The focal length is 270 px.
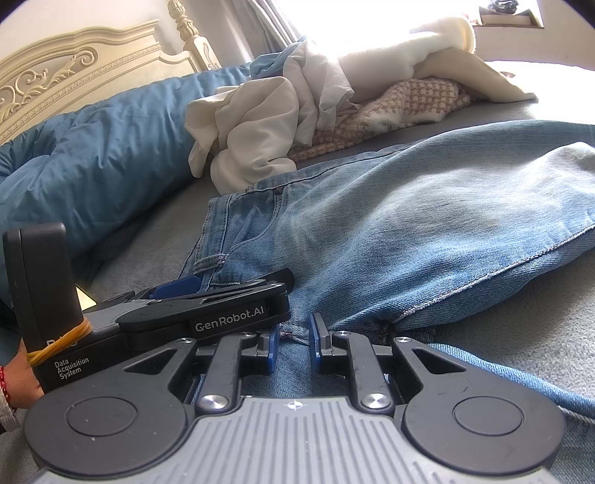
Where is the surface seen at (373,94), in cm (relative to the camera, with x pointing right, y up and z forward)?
(10.9, 23.0, 33.8)

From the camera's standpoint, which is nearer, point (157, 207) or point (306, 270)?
point (306, 270)

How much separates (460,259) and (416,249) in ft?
0.11

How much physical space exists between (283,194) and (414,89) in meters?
0.25

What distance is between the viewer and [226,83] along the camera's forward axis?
23.49 inches

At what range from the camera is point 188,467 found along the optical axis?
0.04 meters

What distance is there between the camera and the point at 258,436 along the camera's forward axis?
4.7cm

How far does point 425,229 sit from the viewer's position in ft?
0.55

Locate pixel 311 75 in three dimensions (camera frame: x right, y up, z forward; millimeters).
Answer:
(21, 270, 352)

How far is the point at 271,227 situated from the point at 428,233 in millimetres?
150

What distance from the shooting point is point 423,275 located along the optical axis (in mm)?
141

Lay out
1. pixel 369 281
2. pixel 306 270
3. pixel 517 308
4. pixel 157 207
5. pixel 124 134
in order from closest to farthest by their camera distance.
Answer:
pixel 517 308 < pixel 369 281 < pixel 306 270 < pixel 124 134 < pixel 157 207

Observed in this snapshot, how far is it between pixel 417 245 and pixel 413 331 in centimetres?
5.8

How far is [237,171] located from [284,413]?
358 millimetres

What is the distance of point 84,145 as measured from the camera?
15.14 inches

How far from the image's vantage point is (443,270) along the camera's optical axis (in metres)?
0.13

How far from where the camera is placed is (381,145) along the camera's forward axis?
0.32 m

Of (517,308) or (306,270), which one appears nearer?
(517,308)

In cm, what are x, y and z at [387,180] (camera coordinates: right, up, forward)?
(7.4, 6.1, 21.3)

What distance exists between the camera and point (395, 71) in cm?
30.4

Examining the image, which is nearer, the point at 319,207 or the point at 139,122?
the point at 319,207

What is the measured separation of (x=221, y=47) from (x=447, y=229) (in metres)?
1.70

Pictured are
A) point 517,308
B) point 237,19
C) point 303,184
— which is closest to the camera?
point 517,308
